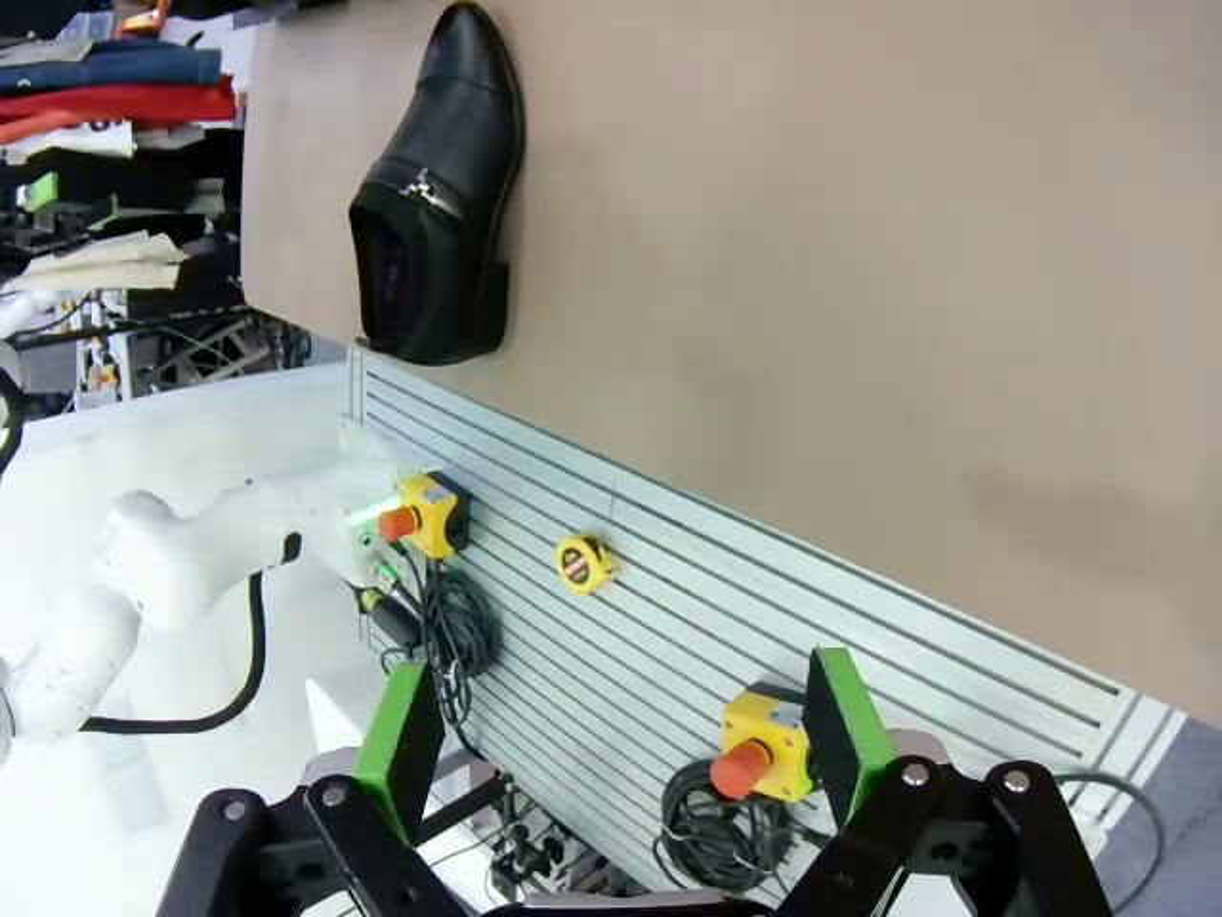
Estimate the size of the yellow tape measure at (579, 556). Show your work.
Physical span ≈ 5.6 cm
Edges: (567, 539), (599, 585)
Apparent span = √((599 − 567)² + (585 − 539)²) = 56 px
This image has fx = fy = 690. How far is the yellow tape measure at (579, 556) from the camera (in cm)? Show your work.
Depth = focal length × physical span ÷ apparent span = 690 × 5.6 ÷ 56 = 69.0 cm
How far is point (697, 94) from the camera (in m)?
0.353
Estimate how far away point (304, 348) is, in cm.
311.8
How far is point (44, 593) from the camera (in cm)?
134.6
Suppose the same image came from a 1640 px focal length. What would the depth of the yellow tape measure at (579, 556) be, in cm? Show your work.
Depth = focal length × physical span ÷ apparent span = 1640 × 5.6 ÷ 56 = 164.0 cm
